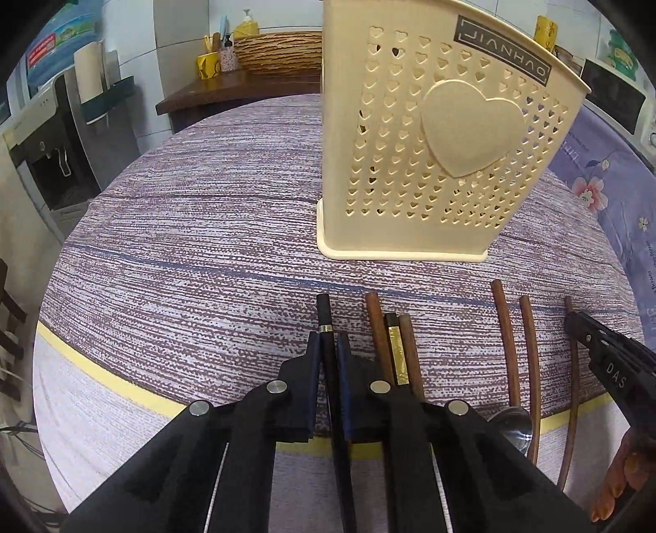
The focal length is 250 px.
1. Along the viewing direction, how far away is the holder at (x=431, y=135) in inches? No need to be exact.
4
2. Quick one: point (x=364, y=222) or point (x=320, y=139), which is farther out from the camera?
point (x=320, y=139)
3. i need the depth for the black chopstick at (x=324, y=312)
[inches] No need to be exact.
5
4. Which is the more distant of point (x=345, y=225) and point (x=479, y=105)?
point (x=345, y=225)
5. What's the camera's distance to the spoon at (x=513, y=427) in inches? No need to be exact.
3
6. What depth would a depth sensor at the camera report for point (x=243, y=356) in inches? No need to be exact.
5
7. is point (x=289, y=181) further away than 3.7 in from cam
yes
